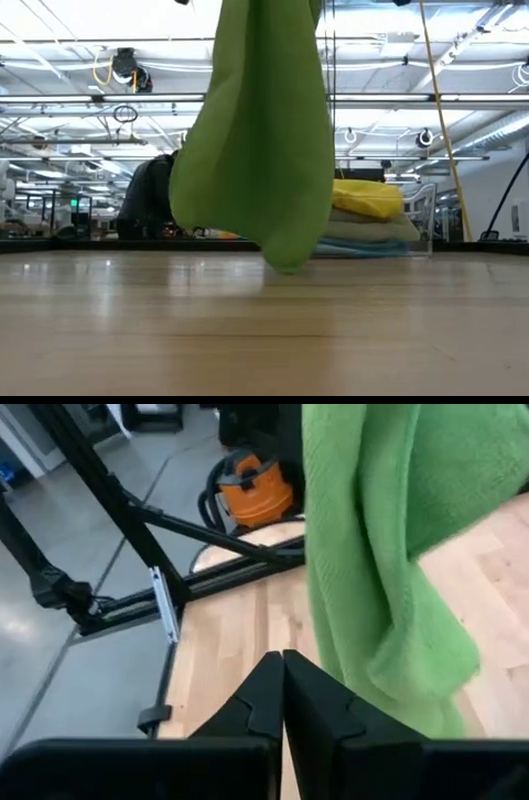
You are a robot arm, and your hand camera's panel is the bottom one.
Input: Is point (525, 503) or point (46, 699) the nearer one?
Output: point (525, 503)
Input: Straight-line distance, point (71, 634) to point (46, 699)?
Output: about 0.57 metres
Input: Is point (507, 627) farther from the camera than point (490, 761)? (Y/N)
Output: Y
Input: Find the depth of point (71, 634).
Output: about 2.50 metres
Input: Measure the straight-line distance from point (130, 585) to point (525, 503).
Output: about 2.52 metres
Input: how far away is point (38, 717) from the camera in this shot
Output: about 1.97 metres
